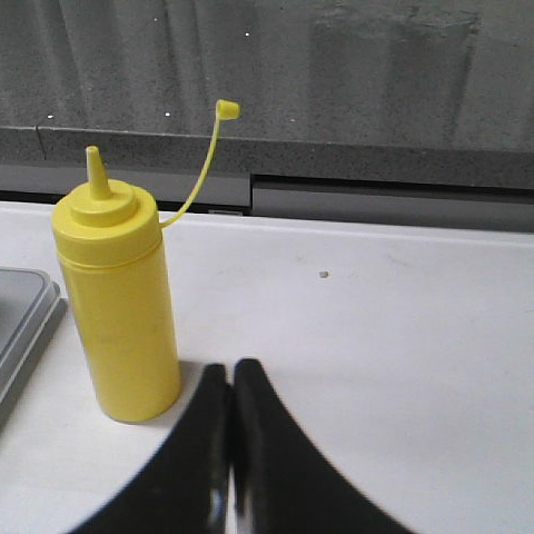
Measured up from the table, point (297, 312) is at 0 cm.
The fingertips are 23 cm off the table.
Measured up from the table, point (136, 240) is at 15 cm.
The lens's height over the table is 33 cm.
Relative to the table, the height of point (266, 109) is 9 cm.
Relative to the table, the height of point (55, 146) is 7 cm.
